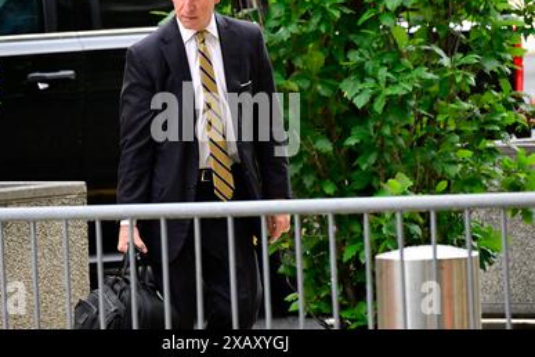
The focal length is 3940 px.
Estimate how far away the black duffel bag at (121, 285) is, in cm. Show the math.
Edges: (74, 307), (164, 307)
Physical span ≈ 31.7 cm
Apparent span = 164 − 74 = 90 px
Depth = focal length × physical span / apparent span = 3940 × 31.7 / 90 = 1387.8 cm
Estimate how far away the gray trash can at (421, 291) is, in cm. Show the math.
Edges: (375, 286), (480, 286)
Physical span ≈ 34.2 cm
Apparent span = 480 − 375 = 105 px
Depth = focal length × physical span / apparent span = 3940 × 34.2 / 105 = 1283.3 cm
